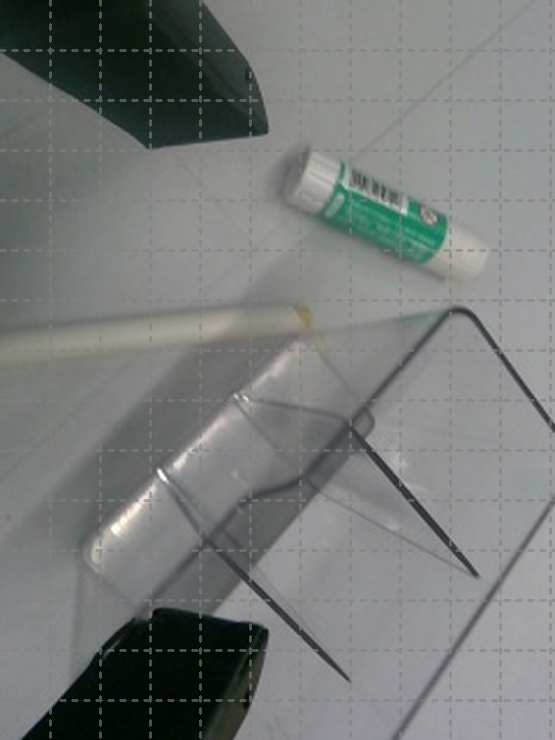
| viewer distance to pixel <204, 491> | 20.9cm. |
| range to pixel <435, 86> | 24.7cm. |
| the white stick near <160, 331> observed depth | 19.0cm. |
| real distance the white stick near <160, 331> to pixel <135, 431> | 4.1cm. |
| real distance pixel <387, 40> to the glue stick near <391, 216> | 10.2cm. |
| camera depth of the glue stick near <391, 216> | 21.0cm. |
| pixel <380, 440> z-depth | 23.8cm. |
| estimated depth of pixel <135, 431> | 19.8cm. |
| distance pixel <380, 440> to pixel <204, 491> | 8.5cm. |
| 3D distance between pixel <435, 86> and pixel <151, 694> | 27.6cm. |
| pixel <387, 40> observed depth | 23.6cm. |
